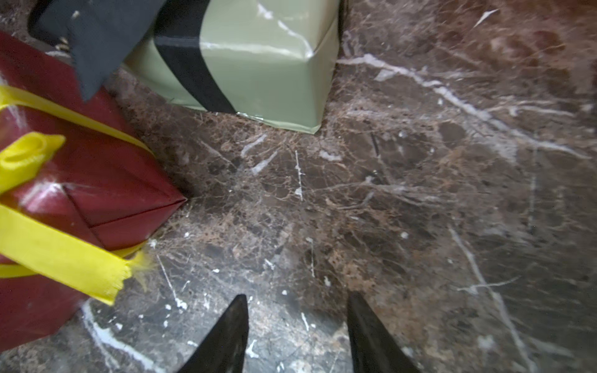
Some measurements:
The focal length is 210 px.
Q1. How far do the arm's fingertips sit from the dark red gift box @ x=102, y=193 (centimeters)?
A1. 11.2 centimeters

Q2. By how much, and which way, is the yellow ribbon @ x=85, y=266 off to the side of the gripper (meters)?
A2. 0.100 meters to the left

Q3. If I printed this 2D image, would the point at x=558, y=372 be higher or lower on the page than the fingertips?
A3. lower

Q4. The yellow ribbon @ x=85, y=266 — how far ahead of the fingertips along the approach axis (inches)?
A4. 0.3 inches

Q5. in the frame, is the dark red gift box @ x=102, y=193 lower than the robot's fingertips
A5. no

